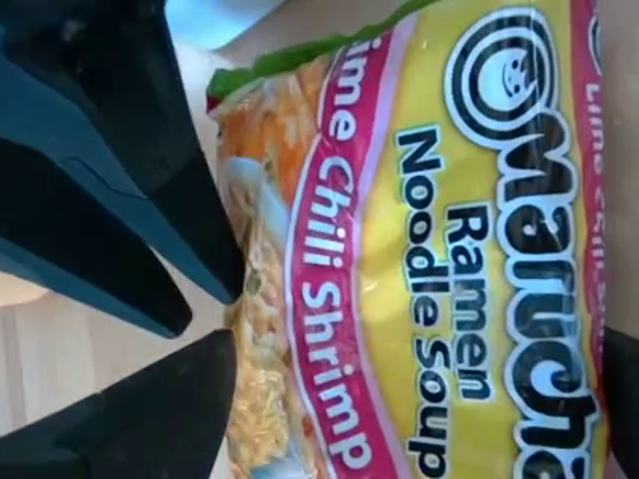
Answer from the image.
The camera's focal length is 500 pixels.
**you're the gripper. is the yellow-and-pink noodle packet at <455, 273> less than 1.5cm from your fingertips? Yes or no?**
no

